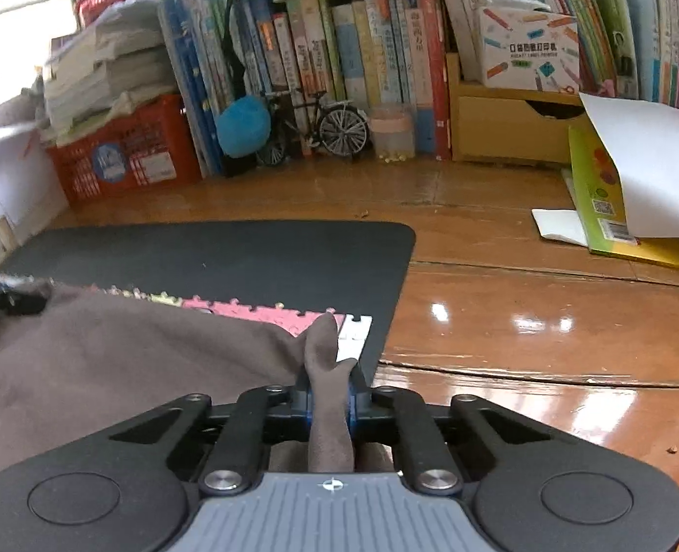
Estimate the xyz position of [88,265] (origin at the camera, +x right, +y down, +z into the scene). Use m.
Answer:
(-0.280, -0.014, 0.342)

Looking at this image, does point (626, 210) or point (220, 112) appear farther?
point (220, 112)

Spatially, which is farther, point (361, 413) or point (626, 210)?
point (626, 210)

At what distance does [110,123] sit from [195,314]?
48.1 centimetres

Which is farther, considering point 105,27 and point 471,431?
point 105,27

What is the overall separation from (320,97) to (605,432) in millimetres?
447

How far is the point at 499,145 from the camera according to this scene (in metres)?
0.366

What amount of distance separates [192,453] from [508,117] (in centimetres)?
40.9

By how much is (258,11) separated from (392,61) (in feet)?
0.615

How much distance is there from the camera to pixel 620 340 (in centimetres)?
16.4

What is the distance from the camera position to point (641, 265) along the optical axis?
0.680 ft

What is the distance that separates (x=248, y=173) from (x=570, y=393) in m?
0.453

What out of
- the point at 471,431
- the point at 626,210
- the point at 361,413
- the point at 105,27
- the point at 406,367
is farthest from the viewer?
the point at 105,27

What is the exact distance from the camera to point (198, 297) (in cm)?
25.6

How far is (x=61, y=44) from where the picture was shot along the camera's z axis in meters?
0.384

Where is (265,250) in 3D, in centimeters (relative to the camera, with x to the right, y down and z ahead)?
(-6.0, -2.1, 29.5)

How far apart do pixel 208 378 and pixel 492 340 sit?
5.85 inches

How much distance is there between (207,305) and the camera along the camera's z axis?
24.4cm

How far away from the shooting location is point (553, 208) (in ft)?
0.949

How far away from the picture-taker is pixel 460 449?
0.077 m

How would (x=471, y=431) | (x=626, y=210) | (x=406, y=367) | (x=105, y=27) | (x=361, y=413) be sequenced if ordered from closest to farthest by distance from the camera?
(x=471, y=431)
(x=361, y=413)
(x=406, y=367)
(x=626, y=210)
(x=105, y=27)

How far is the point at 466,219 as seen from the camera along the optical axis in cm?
29.1

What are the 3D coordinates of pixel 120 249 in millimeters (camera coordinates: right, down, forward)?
(-243, -32, 357)
